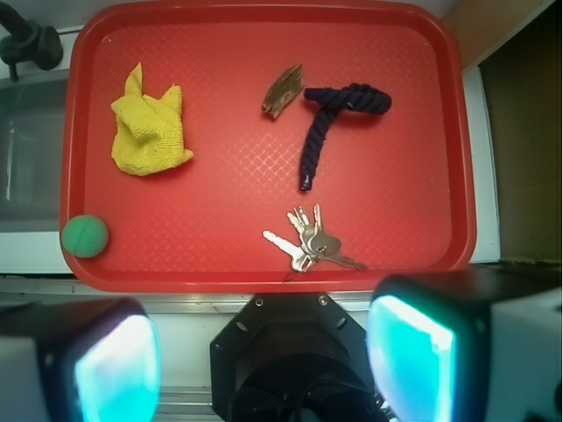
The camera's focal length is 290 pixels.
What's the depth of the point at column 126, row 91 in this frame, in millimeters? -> 272 millimeters
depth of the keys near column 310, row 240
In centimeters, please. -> 27.8 centimeters
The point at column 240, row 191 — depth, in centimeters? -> 28.4 centimeters
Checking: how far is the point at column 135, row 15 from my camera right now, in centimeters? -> 28.7 centimeters
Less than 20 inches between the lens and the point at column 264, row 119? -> yes
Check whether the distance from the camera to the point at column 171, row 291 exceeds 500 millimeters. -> no
